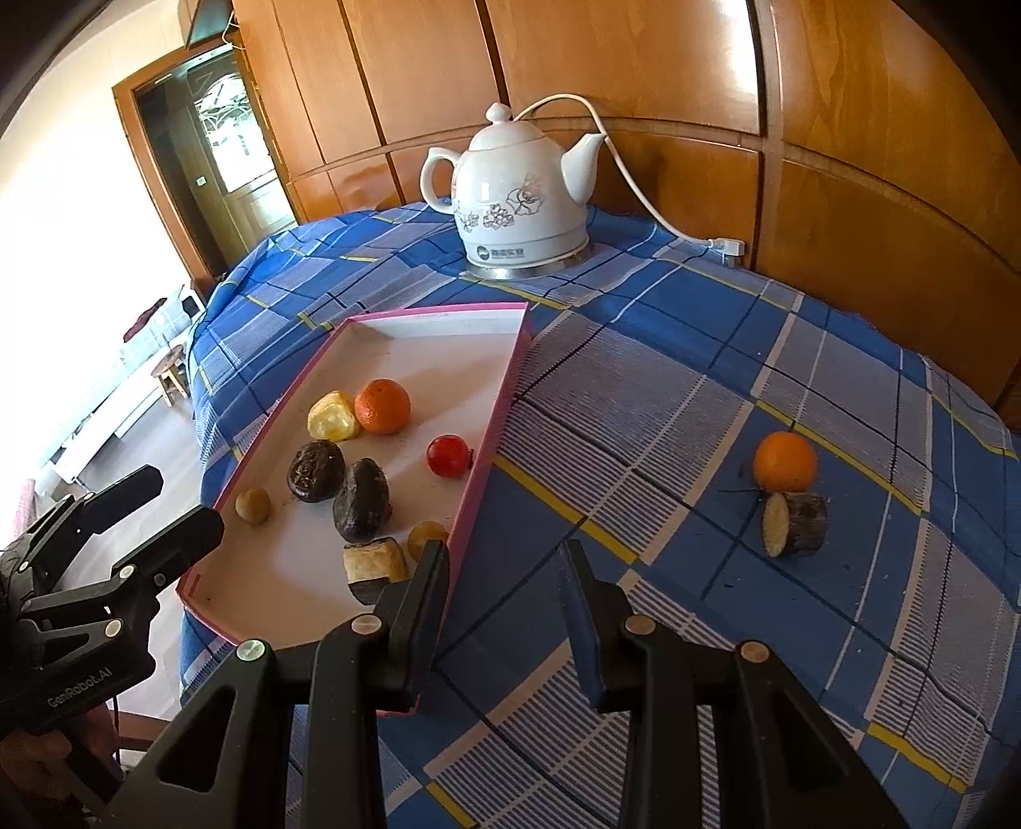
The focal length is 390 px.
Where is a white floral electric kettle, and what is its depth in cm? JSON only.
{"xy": [519, 194], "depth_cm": 32.8}
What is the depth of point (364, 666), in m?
0.064
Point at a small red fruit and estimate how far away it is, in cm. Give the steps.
Pixel: (448, 456)
Edges: (433, 472), (464, 441)
Apparent span = sqrt((464 - 433)**2 + (472 - 441)**2) = 44 px
True span ~ 2.6 cm
Distance = focal length * true span / apparent span = 390 * 2.6 / 44 = 23.0 cm
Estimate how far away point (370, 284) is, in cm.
45.5
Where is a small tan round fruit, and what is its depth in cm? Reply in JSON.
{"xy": [253, 502], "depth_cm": 23.4}
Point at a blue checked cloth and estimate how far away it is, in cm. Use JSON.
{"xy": [664, 358], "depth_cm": 28.1}
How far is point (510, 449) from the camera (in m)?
0.250
